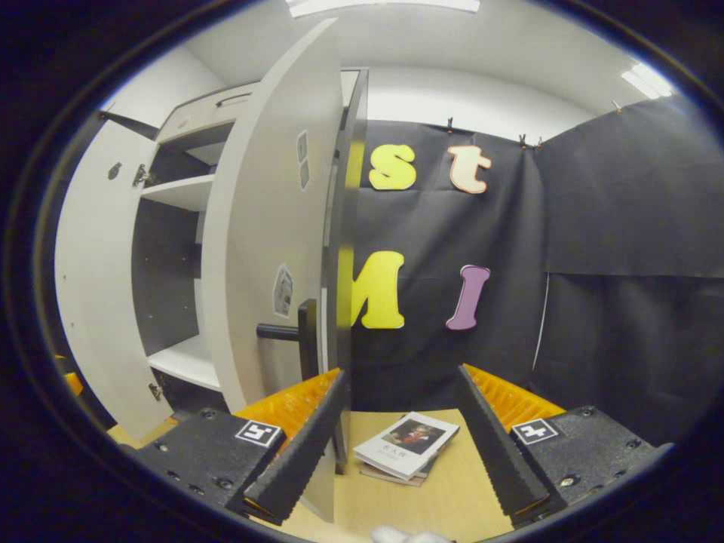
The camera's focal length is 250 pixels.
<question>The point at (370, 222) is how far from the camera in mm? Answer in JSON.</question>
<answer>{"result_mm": 899}</answer>
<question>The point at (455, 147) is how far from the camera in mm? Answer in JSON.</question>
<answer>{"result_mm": 888}</answer>
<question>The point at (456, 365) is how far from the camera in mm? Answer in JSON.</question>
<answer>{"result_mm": 882}</answer>
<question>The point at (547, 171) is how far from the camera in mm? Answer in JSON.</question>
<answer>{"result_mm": 791}</answer>
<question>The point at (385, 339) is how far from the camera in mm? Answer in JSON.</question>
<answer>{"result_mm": 888}</answer>
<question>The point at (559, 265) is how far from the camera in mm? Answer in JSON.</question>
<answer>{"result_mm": 746}</answer>
